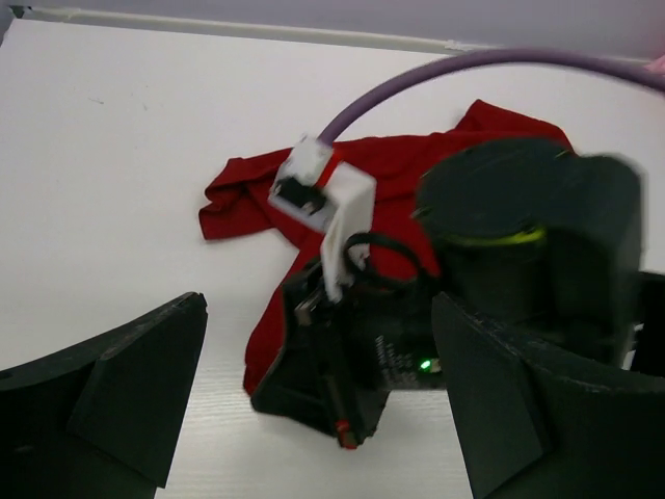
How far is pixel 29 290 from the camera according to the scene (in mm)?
370

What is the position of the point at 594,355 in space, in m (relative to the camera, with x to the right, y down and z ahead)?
(0.093, 0.036, 0.145)

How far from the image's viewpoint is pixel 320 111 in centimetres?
50.7

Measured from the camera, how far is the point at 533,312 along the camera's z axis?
150mm

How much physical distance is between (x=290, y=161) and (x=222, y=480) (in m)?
0.267

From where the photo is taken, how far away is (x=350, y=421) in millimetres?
215

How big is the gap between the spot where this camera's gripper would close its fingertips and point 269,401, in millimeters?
146

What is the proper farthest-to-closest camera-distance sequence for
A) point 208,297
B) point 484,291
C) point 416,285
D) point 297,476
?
1. point 208,297
2. point 297,476
3. point 416,285
4. point 484,291

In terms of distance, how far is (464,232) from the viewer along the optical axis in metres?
0.132

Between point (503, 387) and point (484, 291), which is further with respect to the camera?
point (484, 291)

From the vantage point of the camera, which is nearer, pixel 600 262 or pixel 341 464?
pixel 600 262

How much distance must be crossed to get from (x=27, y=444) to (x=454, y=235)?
0.118 meters

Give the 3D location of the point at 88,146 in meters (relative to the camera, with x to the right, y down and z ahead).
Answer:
(-0.273, -0.121, 0.446)

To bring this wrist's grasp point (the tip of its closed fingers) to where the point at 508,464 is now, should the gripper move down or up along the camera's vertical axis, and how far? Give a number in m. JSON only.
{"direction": "down", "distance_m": 0.029}

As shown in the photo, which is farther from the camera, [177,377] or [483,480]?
[177,377]

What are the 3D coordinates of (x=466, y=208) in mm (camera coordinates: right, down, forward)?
(44, -16, 137)

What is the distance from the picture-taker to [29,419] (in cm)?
6.5

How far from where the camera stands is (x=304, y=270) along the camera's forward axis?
0.752 feet

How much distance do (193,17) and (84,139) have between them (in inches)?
9.57

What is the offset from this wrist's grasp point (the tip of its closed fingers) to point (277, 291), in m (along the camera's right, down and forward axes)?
(-0.050, 0.019, 0.244)

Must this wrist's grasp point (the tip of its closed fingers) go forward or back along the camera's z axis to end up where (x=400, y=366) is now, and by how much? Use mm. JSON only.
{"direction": "forward", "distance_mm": 52}

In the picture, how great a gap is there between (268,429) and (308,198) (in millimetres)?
231

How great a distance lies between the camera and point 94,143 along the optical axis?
0.448 m

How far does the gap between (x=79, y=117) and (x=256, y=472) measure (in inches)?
16.77

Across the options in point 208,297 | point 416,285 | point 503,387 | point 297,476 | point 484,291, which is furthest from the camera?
point 208,297

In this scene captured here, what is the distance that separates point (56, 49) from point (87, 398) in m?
0.591

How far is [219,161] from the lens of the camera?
45.7 centimetres
